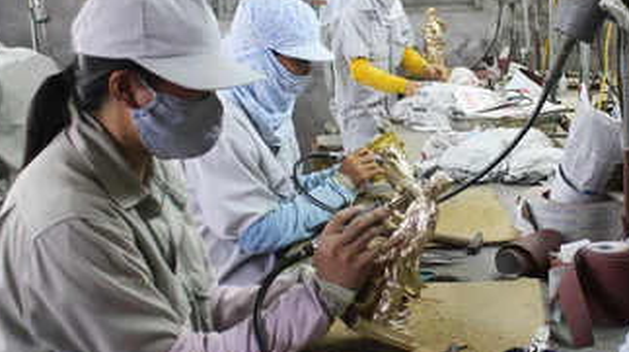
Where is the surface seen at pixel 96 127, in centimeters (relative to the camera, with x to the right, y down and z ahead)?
(-38, -9, 160)

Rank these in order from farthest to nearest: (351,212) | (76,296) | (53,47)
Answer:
(53,47) > (351,212) > (76,296)

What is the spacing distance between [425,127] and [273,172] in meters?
2.05

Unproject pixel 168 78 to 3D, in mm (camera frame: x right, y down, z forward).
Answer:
(-243, -163, 1527)

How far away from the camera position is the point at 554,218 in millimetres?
2267

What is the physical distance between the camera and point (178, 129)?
1627mm

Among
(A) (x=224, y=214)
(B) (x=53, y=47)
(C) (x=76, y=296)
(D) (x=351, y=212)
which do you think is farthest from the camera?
(B) (x=53, y=47)

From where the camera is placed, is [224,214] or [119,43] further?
[224,214]

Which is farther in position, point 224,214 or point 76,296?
point 224,214

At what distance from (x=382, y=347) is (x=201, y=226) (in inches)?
37.1

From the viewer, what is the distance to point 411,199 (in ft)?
6.67

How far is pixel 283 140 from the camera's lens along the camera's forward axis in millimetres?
2820

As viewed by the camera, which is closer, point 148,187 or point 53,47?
point 148,187

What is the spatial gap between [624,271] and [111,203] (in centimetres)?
103

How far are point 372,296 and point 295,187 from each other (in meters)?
1.08

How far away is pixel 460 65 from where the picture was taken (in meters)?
8.81

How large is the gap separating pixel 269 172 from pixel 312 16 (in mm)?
507

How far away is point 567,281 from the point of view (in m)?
1.83

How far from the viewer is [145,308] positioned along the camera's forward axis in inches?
57.4

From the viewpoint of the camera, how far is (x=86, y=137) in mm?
1582

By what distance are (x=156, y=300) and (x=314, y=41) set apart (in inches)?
53.8

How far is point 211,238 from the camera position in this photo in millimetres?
2603

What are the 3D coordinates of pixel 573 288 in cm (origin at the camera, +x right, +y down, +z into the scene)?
(53, 23, 181)
